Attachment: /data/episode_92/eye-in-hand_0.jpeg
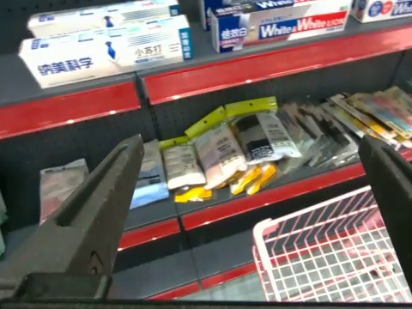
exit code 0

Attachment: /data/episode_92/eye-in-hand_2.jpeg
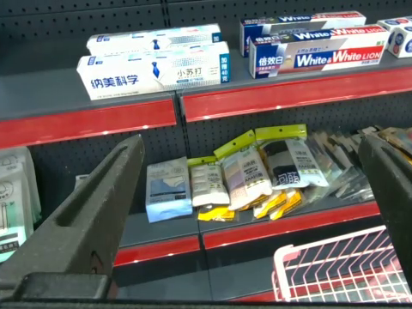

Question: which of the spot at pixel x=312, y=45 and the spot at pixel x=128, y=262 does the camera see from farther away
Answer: spot at pixel x=128, y=262

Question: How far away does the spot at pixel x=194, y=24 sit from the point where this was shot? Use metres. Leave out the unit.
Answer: 0.646

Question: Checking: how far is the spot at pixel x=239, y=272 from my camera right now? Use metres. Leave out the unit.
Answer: 1.019

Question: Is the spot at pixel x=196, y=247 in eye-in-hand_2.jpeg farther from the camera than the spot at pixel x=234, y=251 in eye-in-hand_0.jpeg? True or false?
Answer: False.

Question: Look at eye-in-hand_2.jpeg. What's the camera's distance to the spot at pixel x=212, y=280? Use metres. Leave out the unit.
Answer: 1.008

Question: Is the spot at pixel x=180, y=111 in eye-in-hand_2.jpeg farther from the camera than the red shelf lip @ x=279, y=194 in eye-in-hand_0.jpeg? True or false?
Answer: False.

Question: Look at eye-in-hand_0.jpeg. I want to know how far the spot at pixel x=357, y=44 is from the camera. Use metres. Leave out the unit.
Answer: 0.453

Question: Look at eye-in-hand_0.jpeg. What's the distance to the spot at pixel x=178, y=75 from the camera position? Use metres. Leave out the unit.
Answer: 0.413

